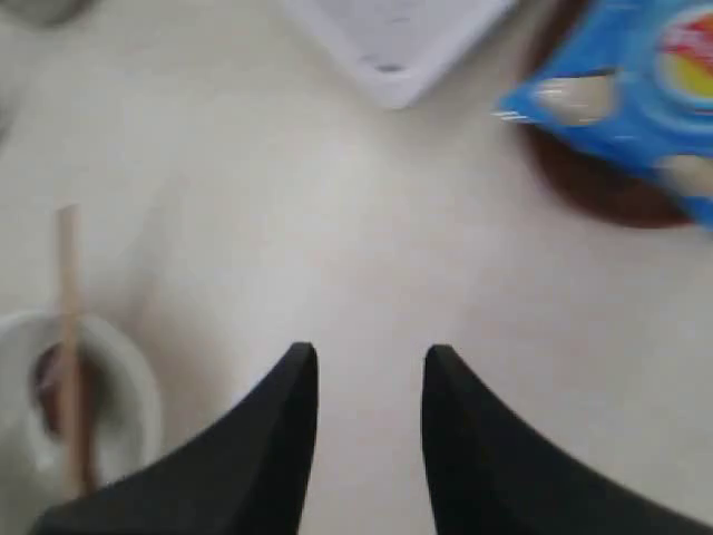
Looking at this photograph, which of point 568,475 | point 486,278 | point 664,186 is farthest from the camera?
point 486,278

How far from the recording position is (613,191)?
284 mm

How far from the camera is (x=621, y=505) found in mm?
62

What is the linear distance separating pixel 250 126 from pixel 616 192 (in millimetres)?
203

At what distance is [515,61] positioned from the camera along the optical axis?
0.302 metres

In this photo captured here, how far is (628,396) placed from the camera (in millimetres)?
294

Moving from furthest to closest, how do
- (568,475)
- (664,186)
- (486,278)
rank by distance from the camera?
(486,278), (664,186), (568,475)

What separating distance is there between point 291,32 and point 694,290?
26.1cm

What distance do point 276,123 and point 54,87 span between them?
14.1 centimetres

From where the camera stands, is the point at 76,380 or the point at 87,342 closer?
the point at 76,380

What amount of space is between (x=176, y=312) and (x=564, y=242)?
22.4 cm

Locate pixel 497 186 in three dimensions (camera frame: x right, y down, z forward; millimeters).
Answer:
(78, -32, 303)

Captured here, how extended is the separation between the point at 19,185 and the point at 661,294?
0.375 meters

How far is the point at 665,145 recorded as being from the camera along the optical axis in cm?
24.5

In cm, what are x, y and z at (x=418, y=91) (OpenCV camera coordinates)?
(3.4, -8.4, 30.2)

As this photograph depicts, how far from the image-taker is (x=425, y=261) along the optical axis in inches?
12.11

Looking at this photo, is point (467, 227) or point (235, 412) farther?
point (467, 227)

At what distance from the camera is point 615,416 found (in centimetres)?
29.5

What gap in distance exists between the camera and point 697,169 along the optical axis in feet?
0.800

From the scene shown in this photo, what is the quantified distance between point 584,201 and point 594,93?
60 millimetres

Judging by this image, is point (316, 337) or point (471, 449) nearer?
point (471, 449)

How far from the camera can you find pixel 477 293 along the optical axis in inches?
11.96

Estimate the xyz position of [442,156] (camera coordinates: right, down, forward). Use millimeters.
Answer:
(49, -50, 307)
